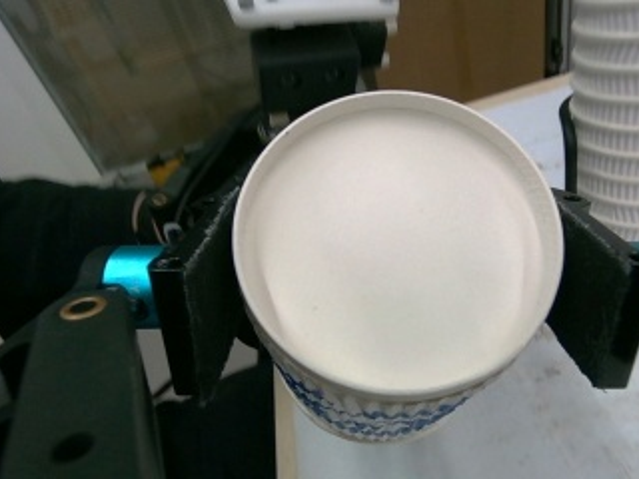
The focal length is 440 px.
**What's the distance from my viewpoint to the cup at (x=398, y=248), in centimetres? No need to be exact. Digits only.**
9

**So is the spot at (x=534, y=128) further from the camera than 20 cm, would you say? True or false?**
True

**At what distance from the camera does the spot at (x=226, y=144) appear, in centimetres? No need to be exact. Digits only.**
20

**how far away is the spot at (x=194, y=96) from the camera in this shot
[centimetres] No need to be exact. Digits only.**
245

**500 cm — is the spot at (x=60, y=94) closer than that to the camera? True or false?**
True

